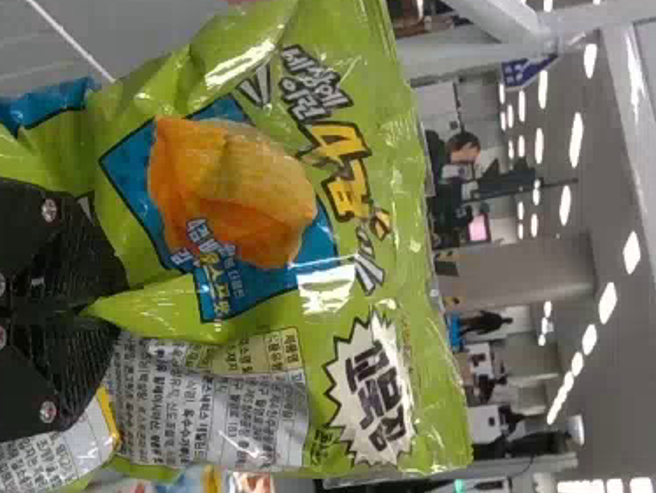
[INFO] z offset the surface at column 169, row 39 from the surface at column 563, row 21: 291.1 centimetres
[INFO] the surface at column 560, row 460 camera depth: 373.1 centimetres
[INFO] the surface at column 239, row 474 or the surface at column 537, row 48 farther away: The surface at column 537, row 48
[INFO] the surface at column 560, row 460 ↔ the surface at column 635, row 92 distance: 382.3 centimetres
[INFO] distance the surface at column 169, row 39 to the surface at column 563, row 21: 314.0 centimetres
